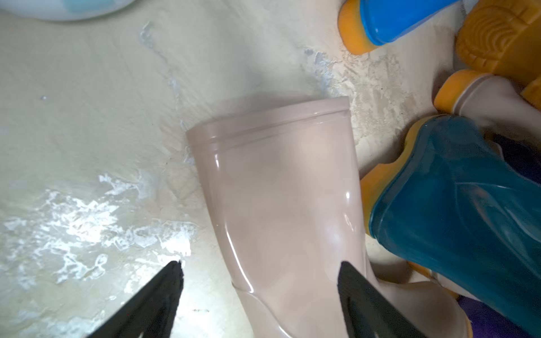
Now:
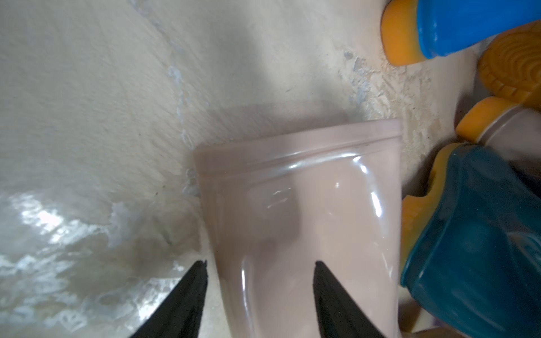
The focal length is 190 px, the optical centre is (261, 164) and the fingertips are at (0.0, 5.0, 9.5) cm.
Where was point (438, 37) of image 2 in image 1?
[378, 28]
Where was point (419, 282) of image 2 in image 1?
[381, 229]
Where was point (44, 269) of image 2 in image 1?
[103, 209]
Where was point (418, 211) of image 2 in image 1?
[383, 174]
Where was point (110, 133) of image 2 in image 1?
[135, 124]
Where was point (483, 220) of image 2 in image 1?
[439, 175]
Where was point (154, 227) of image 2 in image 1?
[167, 185]
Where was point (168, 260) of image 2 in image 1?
[177, 208]
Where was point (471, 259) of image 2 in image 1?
[422, 205]
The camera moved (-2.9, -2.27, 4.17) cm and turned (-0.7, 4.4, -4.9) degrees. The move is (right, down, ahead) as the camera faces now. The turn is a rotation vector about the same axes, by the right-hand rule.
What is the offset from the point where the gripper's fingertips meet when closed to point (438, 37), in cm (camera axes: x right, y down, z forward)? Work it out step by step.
Same point in image 1: (378, 28)
Lens distortion: small
Without the rotation = (378, 28) rotated by (0.7, -4.4, 4.9) degrees = (370, 40)
Shift in x = 370 − 438 = -68 px
Pixels from centre = 370 − 261 = 109 px
Depth = (focal length × move right − pixels from centre × move ahead) ÷ shift = (190 × (-2.9) − 109 × 4.17) ÷ (-68) = (-551 − 454.53) ÷ (-68) = -1005.53 ÷ (-68) = 14.8 cm
Right of the camera ≈ 13.9 cm
Down from the camera ≈ -9.3 cm
From the fingertips = (right, down, depth) − fingertips = (13.9, -9.3, 14.8) − (0.0, 5.0, 9.5) = (13.9, -14.3, 5.3) cm
Would closing now pinch that exact spot? no
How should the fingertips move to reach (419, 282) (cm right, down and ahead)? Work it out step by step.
Same point in image 1: (381, 229)
Lens distortion: small
Without the rotation = (381, 229) rotated by (0.7, -4.4, 4.9) degrees = (356, 233)
Shift in x = 356 − 419 = -63 px
Pixels from centre = 356 − 261 = 95 px
Depth = (focal length × move right − pixels from centre × move ahead) ÷ shift = (190 × (-2.9) − 95 × 4.17) ÷ (-63) = (-551 − 396.15) ÷ (-63) = -947.15 ÷ (-63) = 15.0 cm
Right of the camera ≈ 12.5 cm
Down from the camera ≈ 8.8 cm
From the fingertips = (right, down, depth) − fingertips = (12.5, 8.8, 15.0) − (0.0, 5.0, 9.5) = (12.5, 3.8, 5.5) cm
Would closing now pinch that exact spot? no
